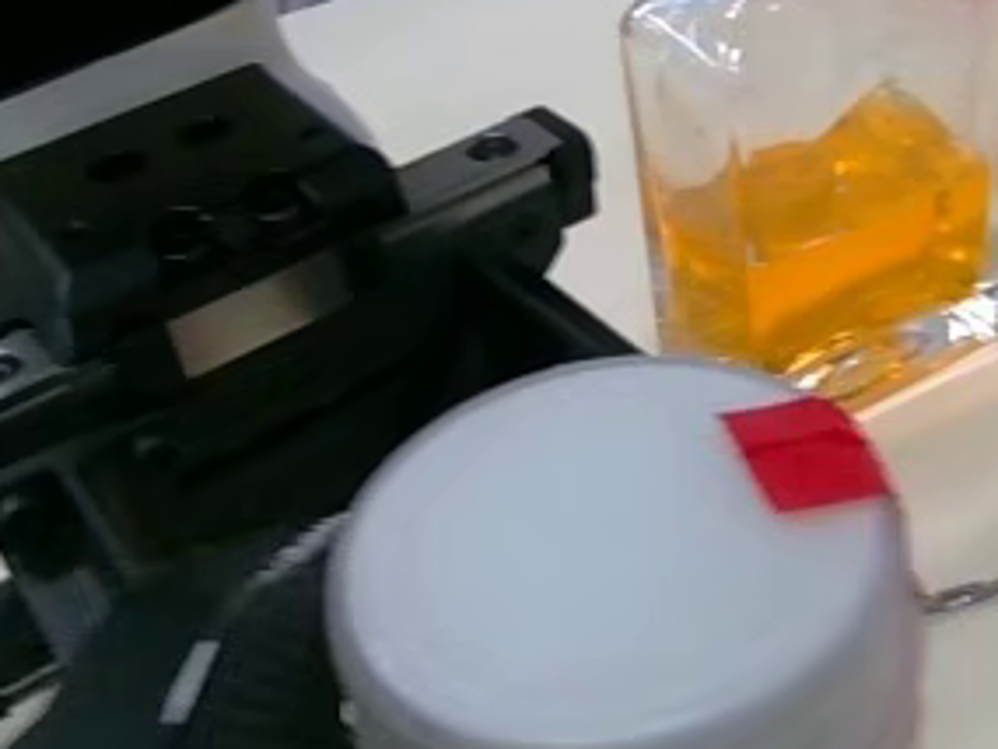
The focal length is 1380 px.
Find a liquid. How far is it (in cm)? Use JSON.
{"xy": [824, 264], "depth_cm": 36.7}
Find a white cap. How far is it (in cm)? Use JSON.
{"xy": [628, 677], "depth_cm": 7.5}
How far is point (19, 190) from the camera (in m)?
0.135
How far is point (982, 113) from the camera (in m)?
0.369
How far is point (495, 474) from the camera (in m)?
0.088
